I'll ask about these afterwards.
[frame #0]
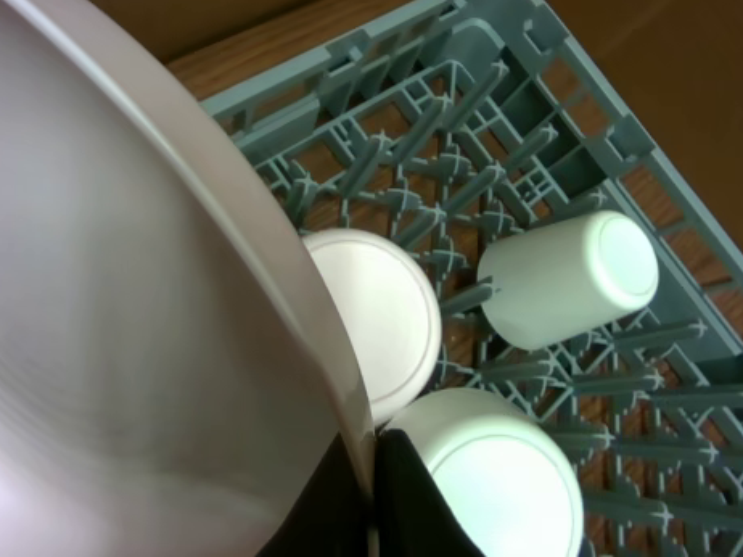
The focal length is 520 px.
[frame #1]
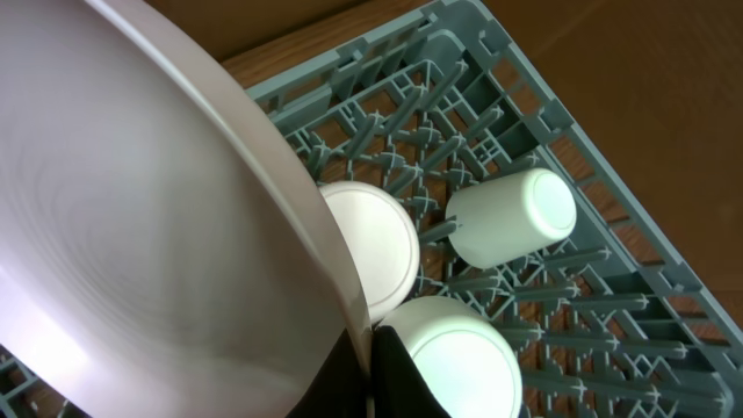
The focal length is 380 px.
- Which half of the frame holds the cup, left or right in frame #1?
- Right
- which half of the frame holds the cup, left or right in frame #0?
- Right
